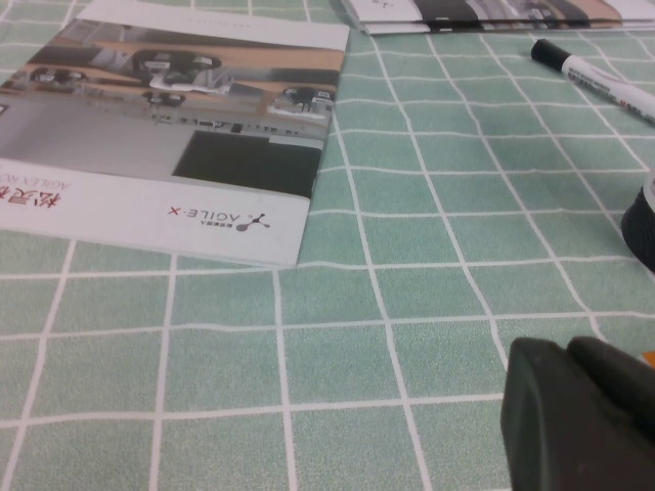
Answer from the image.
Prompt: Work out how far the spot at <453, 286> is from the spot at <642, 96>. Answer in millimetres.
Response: The distance is about 251mm.

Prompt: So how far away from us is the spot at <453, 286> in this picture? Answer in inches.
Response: It's roughly 12.0in from the lens.

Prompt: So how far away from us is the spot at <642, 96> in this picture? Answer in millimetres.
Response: Around 445mm.

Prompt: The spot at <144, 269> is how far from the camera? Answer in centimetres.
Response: It's about 29.5cm away.

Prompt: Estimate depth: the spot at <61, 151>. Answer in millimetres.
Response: Estimated at 361mm.

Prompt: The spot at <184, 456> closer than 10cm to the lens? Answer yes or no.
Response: No

